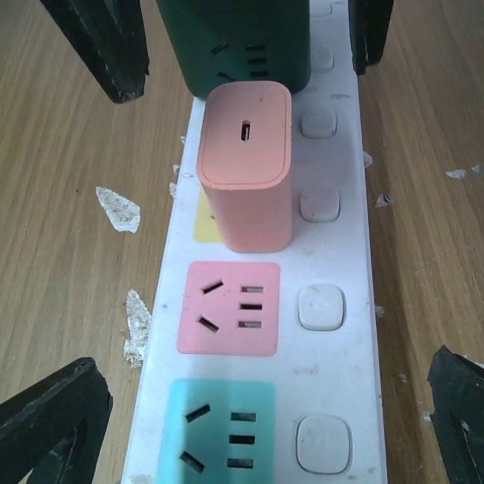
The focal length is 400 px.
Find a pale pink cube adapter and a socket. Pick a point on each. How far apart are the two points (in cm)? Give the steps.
Pale pink cube adapter: pixel (246, 136), depth ≈ 11.9 cm
Socket: pixel (230, 301), depth ≈ 13.7 cm
Offset in the image plane ≈ 5.3 cm
Depth offset = 13.7 - 11.9 = 1.8 cm
Distance = √(offset in the image plane² + depth offset²) = √(5.3² + 1.8²) = 5.6 cm
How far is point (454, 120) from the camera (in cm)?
20.4
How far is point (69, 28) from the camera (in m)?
0.084
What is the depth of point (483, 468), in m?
0.077
